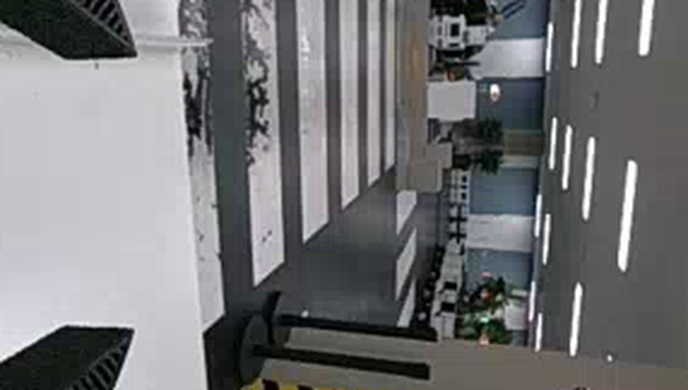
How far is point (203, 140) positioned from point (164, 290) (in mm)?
1575

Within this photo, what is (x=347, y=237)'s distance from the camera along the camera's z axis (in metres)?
4.387

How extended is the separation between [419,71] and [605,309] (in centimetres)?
396.5

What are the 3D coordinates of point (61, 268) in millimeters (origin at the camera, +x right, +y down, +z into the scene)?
(-243, 63, 435)

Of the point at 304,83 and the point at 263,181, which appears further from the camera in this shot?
the point at 304,83

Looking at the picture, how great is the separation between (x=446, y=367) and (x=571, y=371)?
2.112 ft

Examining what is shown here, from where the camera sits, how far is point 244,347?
2.471m

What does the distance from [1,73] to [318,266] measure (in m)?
3.362

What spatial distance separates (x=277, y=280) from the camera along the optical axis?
2922mm

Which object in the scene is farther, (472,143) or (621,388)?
(472,143)

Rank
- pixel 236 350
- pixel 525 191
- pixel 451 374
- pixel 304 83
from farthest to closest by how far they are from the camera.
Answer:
1. pixel 525 191
2. pixel 304 83
3. pixel 451 374
4. pixel 236 350

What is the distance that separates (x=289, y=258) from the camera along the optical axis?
122.20 inches

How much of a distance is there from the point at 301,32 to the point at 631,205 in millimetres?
4550

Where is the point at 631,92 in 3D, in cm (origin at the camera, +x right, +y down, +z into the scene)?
(327.8, -117.2, 608.1)

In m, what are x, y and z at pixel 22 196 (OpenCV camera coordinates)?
(-0.250, 0.001, 0.393)

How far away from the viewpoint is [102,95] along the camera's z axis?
47.2 centimetres

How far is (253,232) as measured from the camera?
2.582m

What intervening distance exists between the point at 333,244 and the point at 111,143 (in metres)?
3.556

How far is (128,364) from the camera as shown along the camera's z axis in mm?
526

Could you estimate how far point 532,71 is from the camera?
12.679 m

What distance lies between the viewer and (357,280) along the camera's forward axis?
4857 millimetres

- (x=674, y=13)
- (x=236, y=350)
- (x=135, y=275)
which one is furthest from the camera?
(x=674, y=13)

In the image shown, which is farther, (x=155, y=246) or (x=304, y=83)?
(x=304, y=83)
